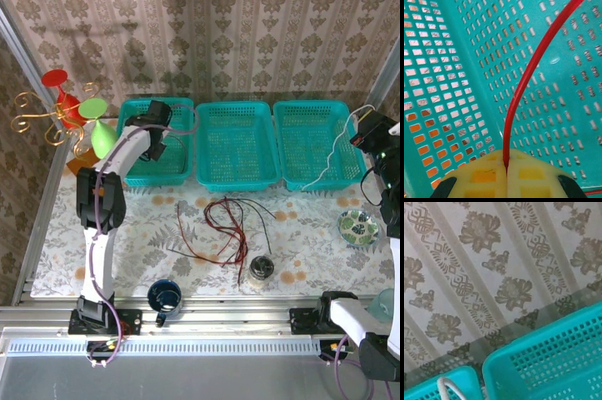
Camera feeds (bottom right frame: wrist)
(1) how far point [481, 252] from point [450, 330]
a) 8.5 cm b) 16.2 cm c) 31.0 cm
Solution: b
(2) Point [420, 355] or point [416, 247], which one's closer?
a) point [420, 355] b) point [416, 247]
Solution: b
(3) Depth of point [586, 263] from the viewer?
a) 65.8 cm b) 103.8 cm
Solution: a
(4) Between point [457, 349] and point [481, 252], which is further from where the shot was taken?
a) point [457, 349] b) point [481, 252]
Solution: a
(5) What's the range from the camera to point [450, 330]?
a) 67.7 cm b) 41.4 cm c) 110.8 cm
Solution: a
